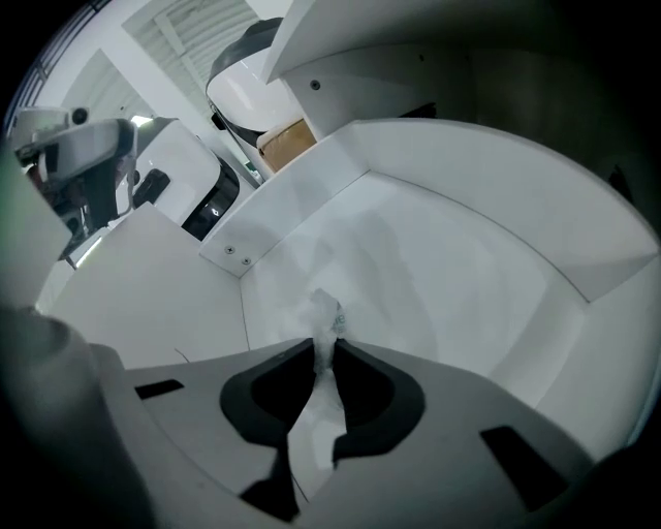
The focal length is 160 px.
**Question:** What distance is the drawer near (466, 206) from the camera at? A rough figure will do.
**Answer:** approximately 12 centimeters

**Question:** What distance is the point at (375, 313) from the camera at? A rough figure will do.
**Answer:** approximately 12 centimeters

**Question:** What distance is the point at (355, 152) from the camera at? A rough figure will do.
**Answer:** approximately 20 centimeters

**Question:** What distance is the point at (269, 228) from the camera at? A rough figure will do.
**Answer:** approximately 21 centimeters

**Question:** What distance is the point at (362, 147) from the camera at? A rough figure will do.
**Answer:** approximately 19 centimeters

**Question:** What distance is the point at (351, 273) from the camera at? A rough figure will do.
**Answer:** approximately 15 centimeters

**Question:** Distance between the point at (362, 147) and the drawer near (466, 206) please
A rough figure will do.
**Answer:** approximately 16 centimeters

